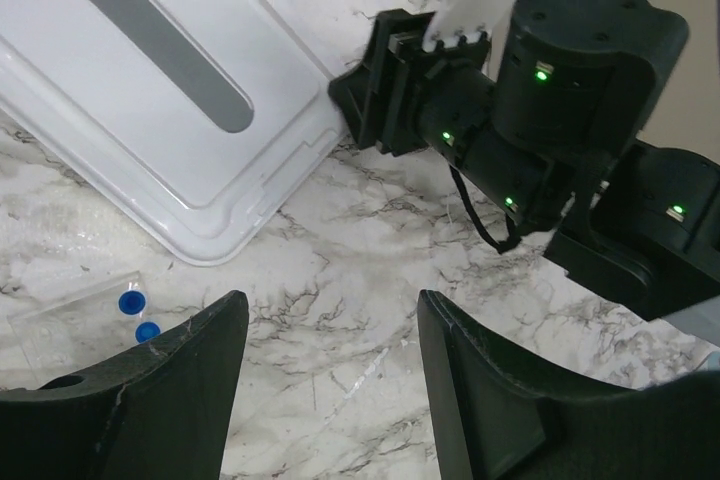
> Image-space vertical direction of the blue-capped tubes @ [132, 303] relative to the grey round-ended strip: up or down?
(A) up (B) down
(B) down
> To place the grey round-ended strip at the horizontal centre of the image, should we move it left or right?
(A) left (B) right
(B) right
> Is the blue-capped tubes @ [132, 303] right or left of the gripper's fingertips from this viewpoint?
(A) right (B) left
(B) left
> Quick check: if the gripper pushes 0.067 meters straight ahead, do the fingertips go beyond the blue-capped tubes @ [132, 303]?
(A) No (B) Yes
(B) Yes
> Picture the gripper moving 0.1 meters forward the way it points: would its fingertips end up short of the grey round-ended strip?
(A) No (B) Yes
(B) Yes
